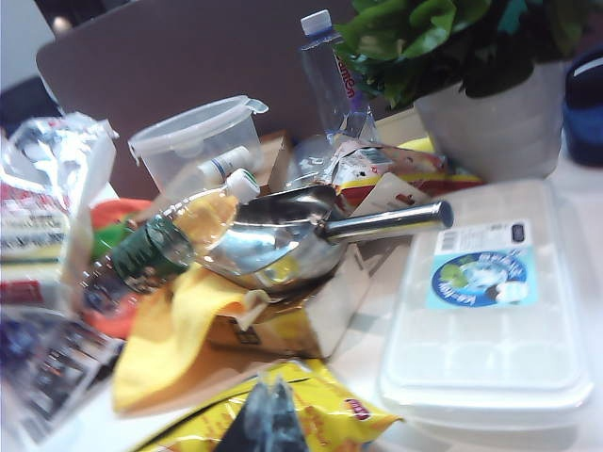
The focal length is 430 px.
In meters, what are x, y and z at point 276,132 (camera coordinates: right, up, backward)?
(-0.049, 0.150, -0.693)

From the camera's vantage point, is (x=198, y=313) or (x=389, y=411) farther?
(x=198, y=313)

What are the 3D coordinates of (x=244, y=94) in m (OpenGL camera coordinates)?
(-0.099, 0.206, -0.678)

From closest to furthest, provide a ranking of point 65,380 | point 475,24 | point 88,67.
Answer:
point 475,24 → point 65,380 → point 88,67

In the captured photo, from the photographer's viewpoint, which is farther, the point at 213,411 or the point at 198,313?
the point at 198,313

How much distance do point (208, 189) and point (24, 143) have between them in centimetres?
27.3

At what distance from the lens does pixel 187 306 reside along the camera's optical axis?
376mm

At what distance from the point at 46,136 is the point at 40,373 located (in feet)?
1.04

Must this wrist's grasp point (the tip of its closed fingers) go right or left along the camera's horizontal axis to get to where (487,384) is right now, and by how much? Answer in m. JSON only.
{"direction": "right", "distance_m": 0.105}

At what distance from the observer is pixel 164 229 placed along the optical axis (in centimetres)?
43.3

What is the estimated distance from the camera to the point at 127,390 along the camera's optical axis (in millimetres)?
382

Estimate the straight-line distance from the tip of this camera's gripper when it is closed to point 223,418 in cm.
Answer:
16.5

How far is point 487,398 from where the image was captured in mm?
223

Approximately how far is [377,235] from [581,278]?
0.15m

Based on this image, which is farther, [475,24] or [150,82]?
[150,82]

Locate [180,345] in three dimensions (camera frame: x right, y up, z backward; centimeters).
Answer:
(-11.3, -10.8, -38.5)

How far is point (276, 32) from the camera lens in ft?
2.06

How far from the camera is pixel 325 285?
342 millimetres

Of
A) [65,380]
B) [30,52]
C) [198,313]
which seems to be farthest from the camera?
[30,52]

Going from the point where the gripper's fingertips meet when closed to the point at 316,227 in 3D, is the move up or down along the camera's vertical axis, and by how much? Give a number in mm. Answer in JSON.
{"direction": "up", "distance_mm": 35}

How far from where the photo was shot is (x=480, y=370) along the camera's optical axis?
0.781 ft

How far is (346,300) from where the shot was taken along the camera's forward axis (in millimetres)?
363

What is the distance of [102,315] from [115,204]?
0.754 ft

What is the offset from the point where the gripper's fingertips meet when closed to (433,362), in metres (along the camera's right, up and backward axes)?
(0.084, -0.044, -0.159)

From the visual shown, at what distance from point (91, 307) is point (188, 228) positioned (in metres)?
0.14

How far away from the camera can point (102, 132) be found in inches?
24.11

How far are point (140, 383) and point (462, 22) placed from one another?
393mm
